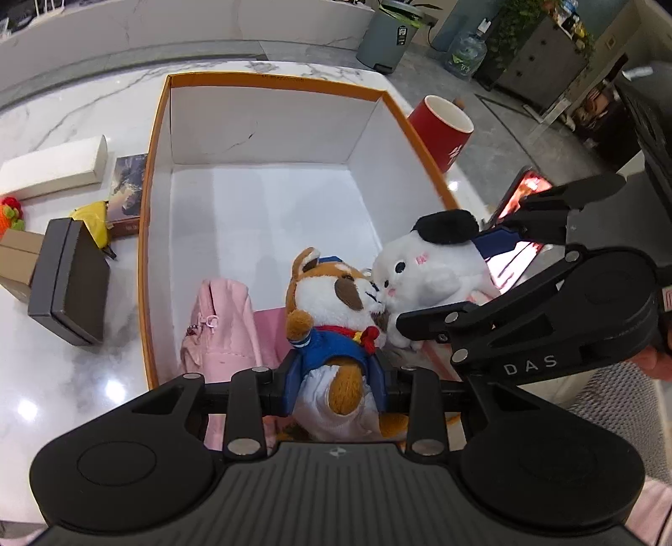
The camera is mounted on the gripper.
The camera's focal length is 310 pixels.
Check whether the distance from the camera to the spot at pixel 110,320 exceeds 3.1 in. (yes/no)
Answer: Yes.
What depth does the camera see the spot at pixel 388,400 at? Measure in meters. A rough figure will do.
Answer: 0.10 m.
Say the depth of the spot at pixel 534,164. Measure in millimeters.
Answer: 1640 mm.
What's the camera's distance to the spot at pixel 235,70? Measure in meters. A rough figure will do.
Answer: 0.37 m.
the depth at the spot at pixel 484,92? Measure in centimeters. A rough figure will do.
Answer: 197 cm.
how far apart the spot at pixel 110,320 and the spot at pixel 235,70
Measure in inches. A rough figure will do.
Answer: 15 in.
